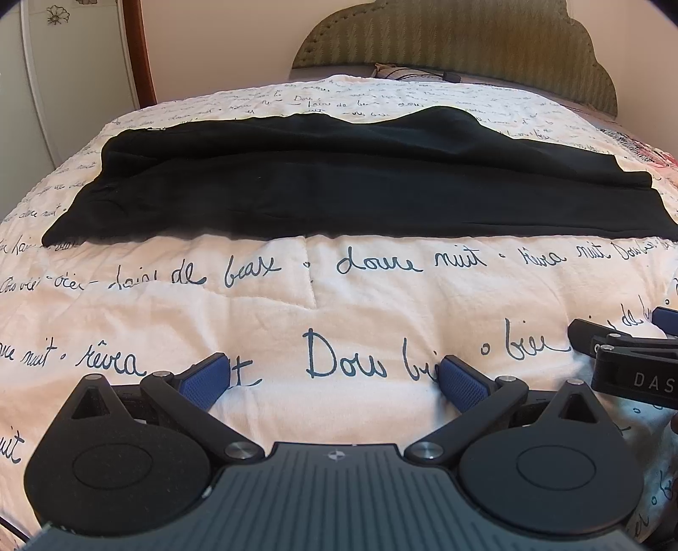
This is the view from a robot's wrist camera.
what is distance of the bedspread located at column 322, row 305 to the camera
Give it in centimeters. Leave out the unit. 14.6
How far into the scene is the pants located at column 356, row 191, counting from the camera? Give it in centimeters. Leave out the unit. 21.5
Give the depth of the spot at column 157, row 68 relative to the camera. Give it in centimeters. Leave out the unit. 117.1
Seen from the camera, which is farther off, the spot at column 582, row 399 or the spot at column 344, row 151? spot at column 344, row 151
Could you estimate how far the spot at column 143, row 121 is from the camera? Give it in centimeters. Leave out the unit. 51.3
